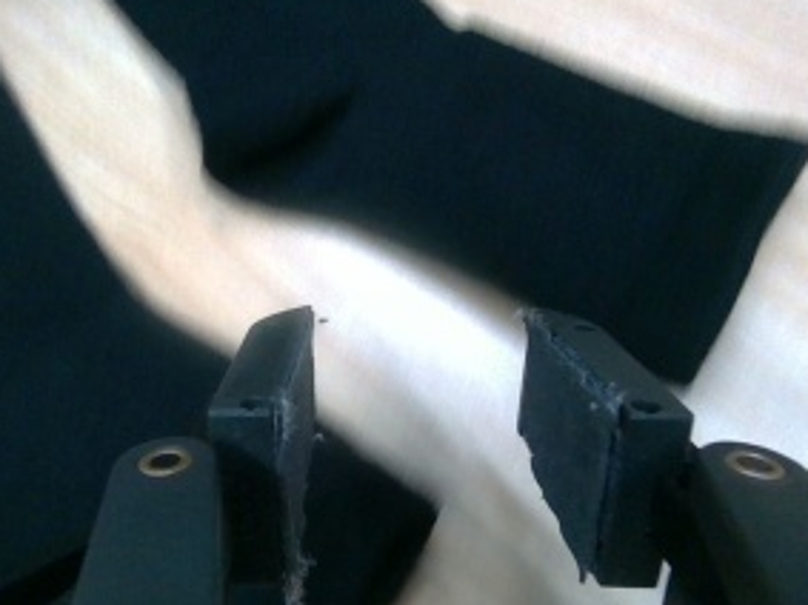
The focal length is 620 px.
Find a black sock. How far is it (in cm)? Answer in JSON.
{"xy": [386, 124], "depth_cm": 17.2}
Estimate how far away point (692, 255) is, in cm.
14.5
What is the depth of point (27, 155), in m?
0.183
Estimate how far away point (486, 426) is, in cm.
13.5
